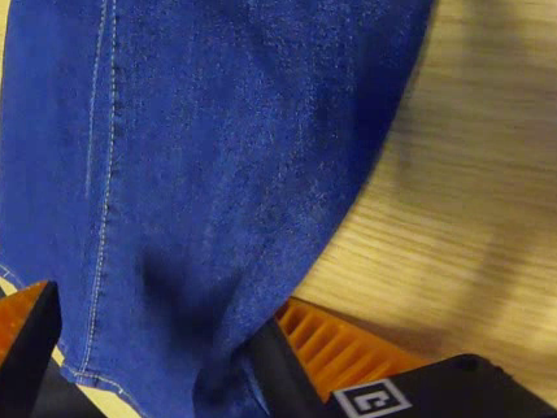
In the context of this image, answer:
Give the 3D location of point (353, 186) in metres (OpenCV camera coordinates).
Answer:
(0.023, -0.007, 0.129)

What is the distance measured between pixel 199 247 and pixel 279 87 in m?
0.079

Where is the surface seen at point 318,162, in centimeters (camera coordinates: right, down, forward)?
(1.3, -1.6, 13.0)

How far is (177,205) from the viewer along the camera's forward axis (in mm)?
169

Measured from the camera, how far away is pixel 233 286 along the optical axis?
0.160 meters

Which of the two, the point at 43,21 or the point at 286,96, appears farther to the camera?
the point at 43,21

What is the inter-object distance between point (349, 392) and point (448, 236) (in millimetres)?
55

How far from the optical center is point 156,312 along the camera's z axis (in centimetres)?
19.6

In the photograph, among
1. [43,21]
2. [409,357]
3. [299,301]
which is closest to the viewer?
[409,357]

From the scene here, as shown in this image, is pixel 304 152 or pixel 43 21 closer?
pixel 304 152

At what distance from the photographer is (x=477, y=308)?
0.113 meters

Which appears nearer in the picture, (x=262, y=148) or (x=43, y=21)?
(x=262, y=148)

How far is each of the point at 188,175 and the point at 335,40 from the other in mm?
83

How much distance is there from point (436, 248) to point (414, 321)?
2.9 cm

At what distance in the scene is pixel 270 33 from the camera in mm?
121

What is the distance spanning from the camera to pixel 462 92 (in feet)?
0.336

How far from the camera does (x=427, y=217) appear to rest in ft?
0.388

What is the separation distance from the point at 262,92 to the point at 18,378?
0.124m

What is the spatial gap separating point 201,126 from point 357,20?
0.074 m

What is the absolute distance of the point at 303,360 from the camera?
0.373ft

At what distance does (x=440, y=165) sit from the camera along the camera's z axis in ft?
0.368

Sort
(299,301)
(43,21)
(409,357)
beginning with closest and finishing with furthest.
(409,357) < (299,301) < (43,21)

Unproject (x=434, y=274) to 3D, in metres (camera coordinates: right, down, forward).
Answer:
(0.048, 0.024, 0.120)
